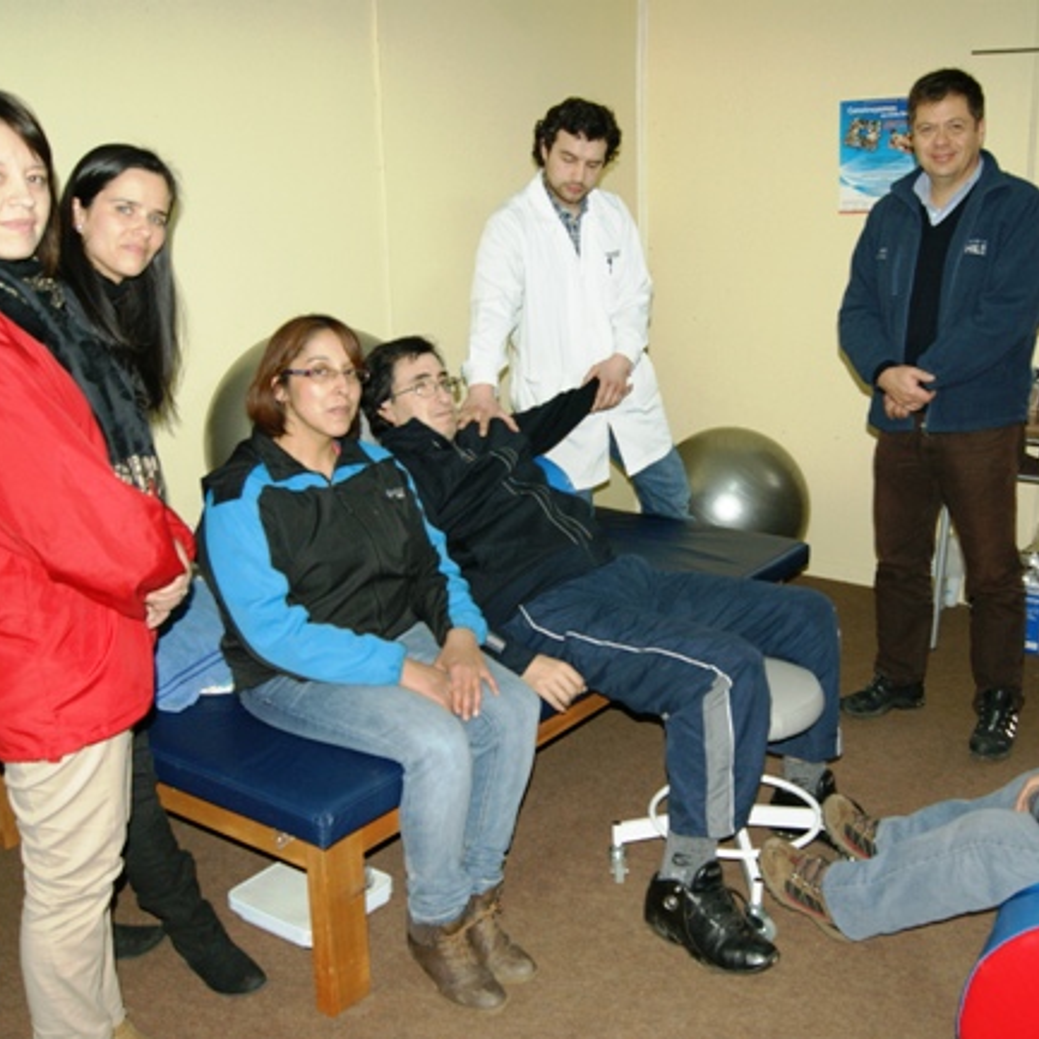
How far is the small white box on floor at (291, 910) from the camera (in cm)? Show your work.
Opposite edges: (227, 895), (388, 902)
Real span ≈ 33.2 cm
Span in the image = √((388 − 227)² + (902 − 895)²) = 161 px
Focal length ≈ 1240 px
Depth = focal length × real span ÷ span in the image = 1240 × 33.2 ÷ 161 = 255.7 cm
